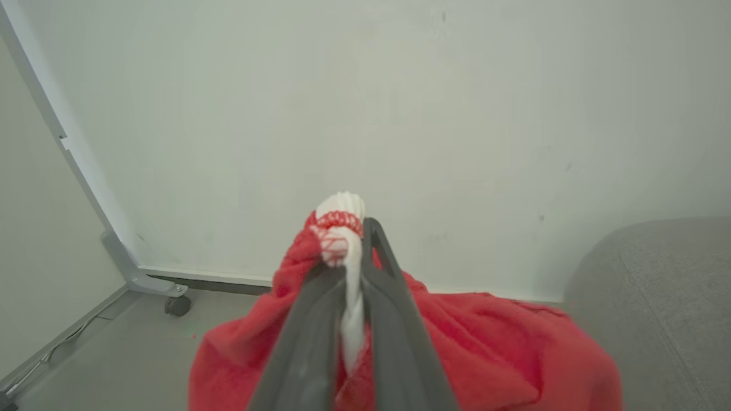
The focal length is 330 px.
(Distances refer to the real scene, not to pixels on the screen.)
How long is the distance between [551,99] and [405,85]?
21.3 centimetres

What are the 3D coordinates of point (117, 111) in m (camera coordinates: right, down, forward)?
(-0.567, -0.215, 0.732)

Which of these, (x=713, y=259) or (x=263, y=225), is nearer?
(x=713, y=259)

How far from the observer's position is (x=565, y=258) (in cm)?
56.0

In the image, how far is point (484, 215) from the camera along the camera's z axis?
57.1 cm

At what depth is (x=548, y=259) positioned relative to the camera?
0.572 metres

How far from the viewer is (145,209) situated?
86.0cm

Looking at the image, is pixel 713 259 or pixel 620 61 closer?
pixel 713 259

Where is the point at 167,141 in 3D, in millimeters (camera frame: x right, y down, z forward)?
(-442, -144, 724)

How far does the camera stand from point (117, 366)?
2.413 ft

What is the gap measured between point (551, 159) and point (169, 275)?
1.001 meters

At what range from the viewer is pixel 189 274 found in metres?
0.905

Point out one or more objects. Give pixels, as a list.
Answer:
- red garment (486, 348)

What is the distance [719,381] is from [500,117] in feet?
1.275

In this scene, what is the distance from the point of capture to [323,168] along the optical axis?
631mm

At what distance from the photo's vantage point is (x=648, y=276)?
31.0cm

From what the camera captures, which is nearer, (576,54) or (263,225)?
(576,54)

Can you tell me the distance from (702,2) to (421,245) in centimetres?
51.6
